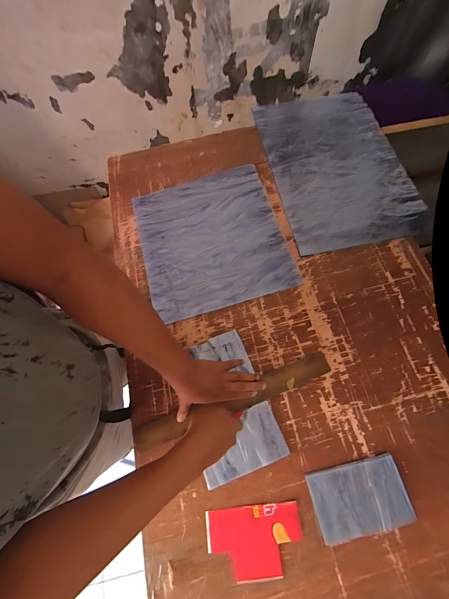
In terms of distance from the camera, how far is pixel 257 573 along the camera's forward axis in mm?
424

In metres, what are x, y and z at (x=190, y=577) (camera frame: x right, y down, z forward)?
(-0.059, 0.491, 0.426)

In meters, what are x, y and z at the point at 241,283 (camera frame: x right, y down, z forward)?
(0.042, -0.039, 0.606)

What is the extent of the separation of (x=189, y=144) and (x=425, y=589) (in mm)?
1152

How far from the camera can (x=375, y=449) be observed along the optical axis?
477 millimetres

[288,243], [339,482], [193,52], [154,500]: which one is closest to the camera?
[154,500]

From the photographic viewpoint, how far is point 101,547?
0.274 meters

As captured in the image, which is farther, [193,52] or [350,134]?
[193,52]

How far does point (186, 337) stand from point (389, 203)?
26.22 inches

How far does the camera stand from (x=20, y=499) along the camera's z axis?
0.736 ft

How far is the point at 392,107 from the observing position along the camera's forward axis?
123.6cm

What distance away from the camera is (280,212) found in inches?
26.77

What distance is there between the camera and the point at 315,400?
1.689 ft

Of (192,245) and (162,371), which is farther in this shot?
(192,245)

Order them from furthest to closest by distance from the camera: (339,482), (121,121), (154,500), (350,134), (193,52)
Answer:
(121,121) → (193,52) → (350,134) → (339,482) → (154,500)

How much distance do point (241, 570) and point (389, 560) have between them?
0.851 feet

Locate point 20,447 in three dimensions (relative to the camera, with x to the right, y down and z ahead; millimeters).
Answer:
(-191, 139, 227)

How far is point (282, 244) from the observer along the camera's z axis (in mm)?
639

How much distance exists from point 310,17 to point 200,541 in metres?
1.560

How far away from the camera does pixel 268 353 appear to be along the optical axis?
0.552 meters

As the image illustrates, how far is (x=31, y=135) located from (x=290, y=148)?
1064 millimetres

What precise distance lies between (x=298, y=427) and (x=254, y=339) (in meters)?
0.200
